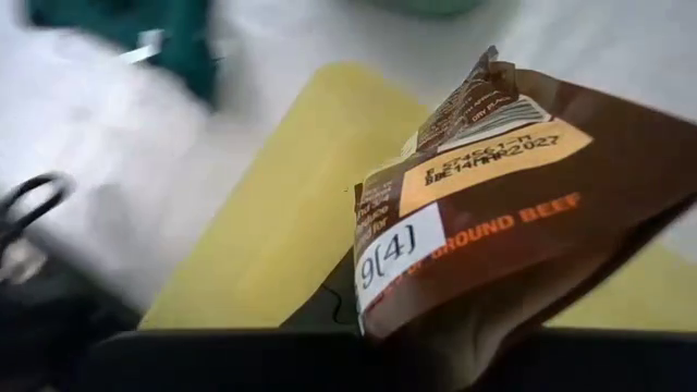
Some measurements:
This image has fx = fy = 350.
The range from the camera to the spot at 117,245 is 0.268 m.
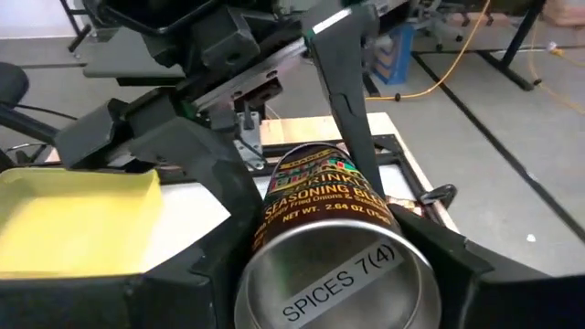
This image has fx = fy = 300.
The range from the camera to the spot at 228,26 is 0.117 m.
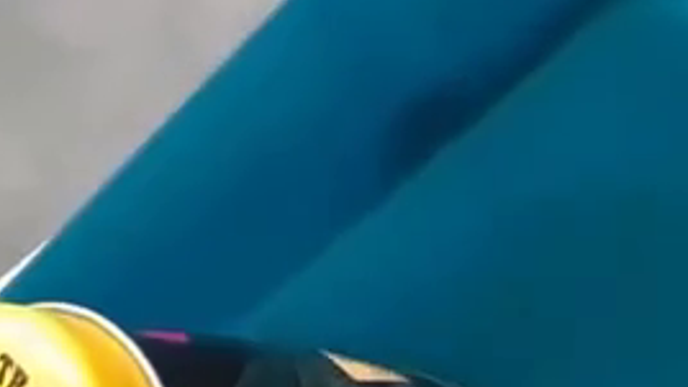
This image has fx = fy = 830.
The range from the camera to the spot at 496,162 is 0.193 m.
